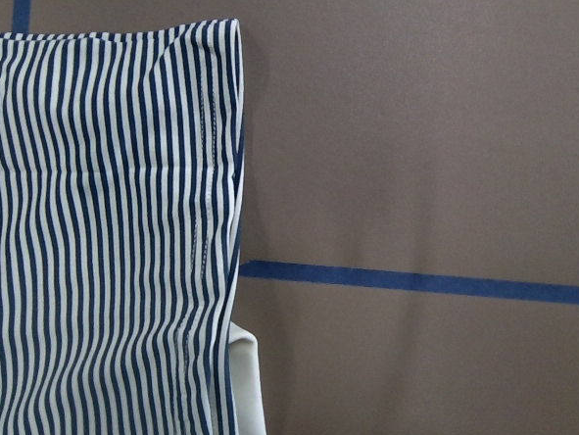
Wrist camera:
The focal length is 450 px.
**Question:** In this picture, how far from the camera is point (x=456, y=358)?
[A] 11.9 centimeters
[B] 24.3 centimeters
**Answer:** [B] 24.3 centimeters

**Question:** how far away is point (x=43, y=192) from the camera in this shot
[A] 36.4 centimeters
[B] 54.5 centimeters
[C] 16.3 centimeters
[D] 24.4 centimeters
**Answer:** [D] 24.4 centimeters

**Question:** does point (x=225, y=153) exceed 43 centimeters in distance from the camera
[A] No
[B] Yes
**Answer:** [A] No

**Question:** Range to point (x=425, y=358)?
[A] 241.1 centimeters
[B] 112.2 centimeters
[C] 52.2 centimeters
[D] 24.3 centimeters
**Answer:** [D] 24.3 centimeters

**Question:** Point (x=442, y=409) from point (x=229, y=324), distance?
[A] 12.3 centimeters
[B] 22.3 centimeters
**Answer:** [A] 12.3 centimeters

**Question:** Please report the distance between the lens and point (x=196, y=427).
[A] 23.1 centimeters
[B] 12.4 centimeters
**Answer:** [A] 23.1 centimeters

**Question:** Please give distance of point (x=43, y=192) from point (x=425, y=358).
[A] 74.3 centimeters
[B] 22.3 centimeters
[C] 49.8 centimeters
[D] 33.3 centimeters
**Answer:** [B] 22.3 centimeters

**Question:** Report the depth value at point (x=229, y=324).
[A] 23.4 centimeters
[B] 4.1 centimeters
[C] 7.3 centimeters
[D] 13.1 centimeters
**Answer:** [A] 23.4 centimeters

